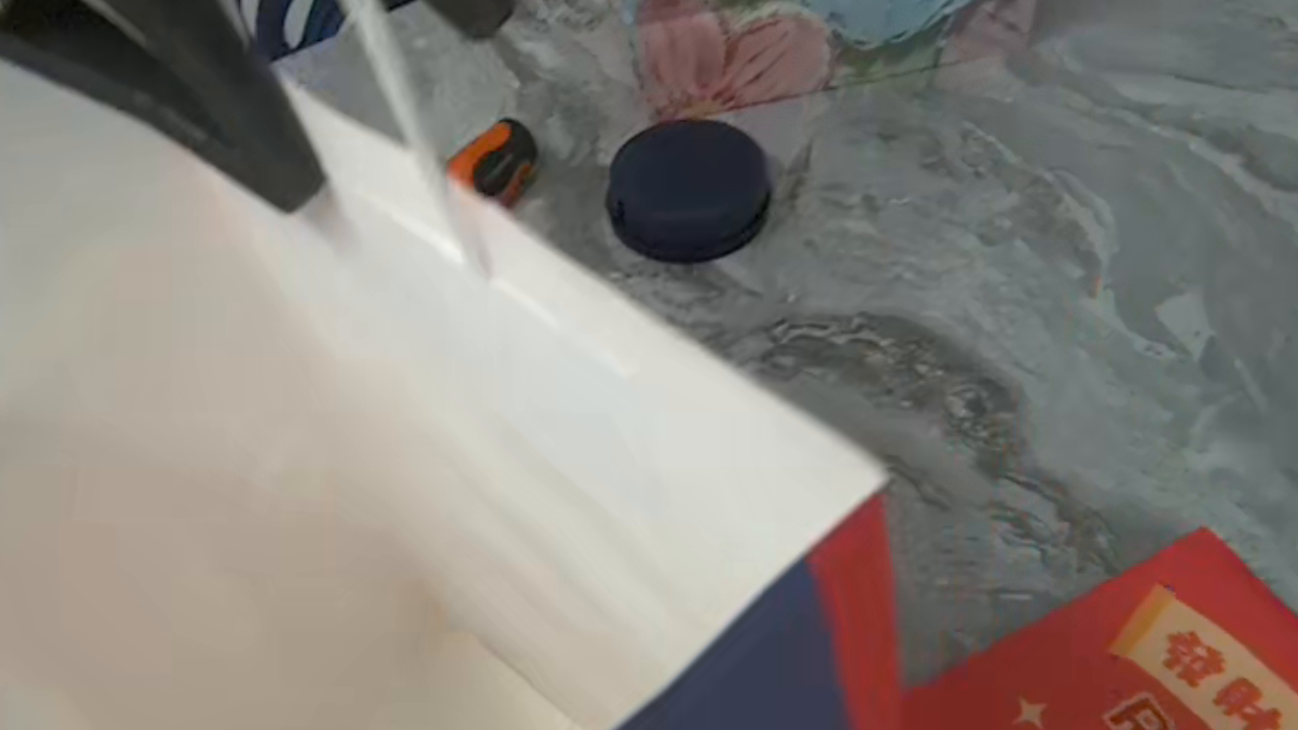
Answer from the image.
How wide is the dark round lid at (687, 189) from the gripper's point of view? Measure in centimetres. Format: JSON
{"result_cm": 8.3}
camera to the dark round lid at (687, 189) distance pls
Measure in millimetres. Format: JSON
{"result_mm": 568}
